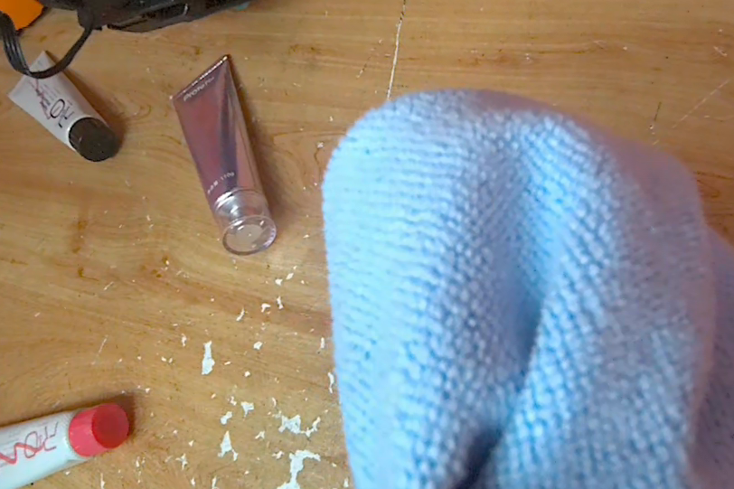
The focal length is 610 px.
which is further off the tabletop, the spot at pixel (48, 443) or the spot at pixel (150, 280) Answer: The spot at pixel (48, 443)
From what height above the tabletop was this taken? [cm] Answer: About 31.5 cm
